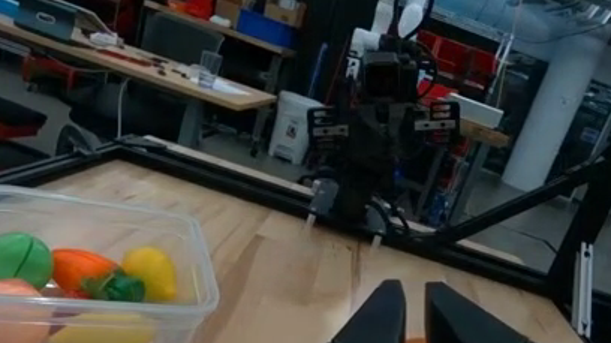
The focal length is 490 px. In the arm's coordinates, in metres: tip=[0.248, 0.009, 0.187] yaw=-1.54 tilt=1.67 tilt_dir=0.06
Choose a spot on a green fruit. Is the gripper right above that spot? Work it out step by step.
Green fruit: pixel (14, 256)
Where the gripper would land: below the image
Error right in the image ≈ -0.231 m
Error up in the image ≈ 0.229 m
Image right, in the arm's axes = (cos(yaw), sin(yaw)) = (cos(-1.54), sin(-1.54)) = (0.031, -1.000)
Image up, in the arm's axes = (-sin(yaw), cos(yaw)) = (1.000, 0.031)
Move = error right × image right + error up × image up = -0.231 × (0.031, -1.000) + 0.229 × (1.000, 0.031) = (0.222, 0.238) m
Target = tip + move = (0.248, 0.009) + (0.222, 0.238) = (0.470, 0.247) m
Distance to move = √(0.222² + 0.238²) = 0.325 m
Lined up (within 0.02 m)? 0.325 ≥ 0.02, so no
